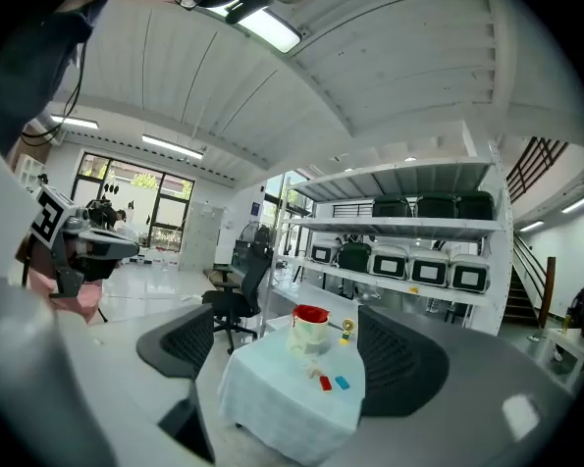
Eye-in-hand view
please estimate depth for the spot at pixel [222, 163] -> 320.3 cm
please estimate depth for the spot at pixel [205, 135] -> 204.4 cm
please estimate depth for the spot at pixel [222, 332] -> 139.4 cm
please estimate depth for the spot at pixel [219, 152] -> 273.1 cm
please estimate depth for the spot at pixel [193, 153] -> 215.1 cm
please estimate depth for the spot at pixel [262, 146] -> 246.7 cm
